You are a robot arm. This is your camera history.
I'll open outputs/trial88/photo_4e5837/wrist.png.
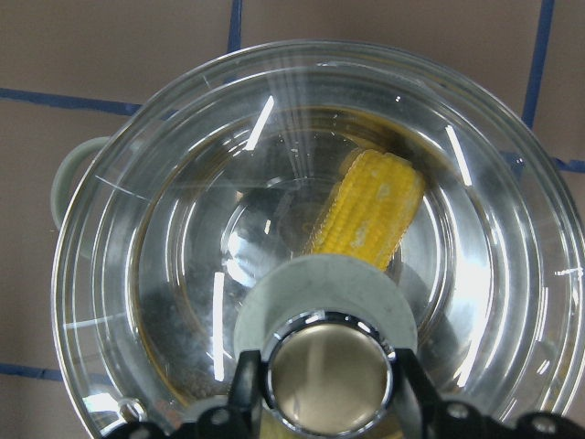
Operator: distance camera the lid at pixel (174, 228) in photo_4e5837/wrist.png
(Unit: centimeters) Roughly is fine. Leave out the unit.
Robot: 26
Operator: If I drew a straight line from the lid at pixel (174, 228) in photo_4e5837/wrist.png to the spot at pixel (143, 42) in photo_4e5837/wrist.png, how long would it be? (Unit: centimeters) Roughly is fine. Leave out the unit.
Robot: 17
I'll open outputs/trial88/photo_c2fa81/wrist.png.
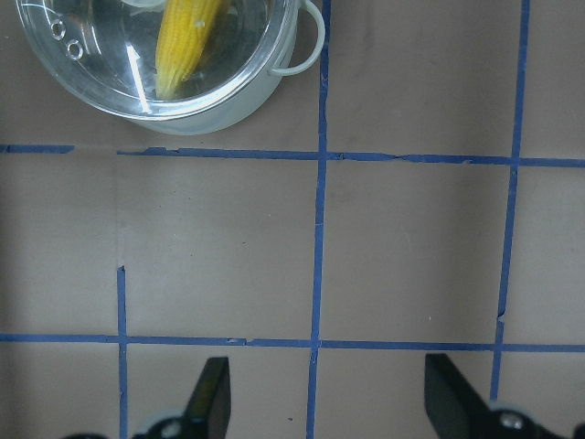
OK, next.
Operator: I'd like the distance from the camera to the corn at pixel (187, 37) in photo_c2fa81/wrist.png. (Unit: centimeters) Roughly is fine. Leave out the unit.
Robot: 41
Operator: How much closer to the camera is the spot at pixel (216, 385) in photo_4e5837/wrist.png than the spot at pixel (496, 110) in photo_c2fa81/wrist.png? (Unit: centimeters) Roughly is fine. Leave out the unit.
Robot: 25
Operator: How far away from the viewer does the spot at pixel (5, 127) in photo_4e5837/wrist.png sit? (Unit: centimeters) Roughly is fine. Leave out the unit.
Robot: 34
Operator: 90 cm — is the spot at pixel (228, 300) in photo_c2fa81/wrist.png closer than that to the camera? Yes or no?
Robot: Yes
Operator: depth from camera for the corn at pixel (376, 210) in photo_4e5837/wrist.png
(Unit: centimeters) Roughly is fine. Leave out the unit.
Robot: 26
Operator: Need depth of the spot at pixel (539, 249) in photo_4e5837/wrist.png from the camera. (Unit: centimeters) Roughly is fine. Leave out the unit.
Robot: 21
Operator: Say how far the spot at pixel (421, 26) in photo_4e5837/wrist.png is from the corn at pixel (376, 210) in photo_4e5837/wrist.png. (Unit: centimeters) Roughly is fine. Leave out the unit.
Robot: 17
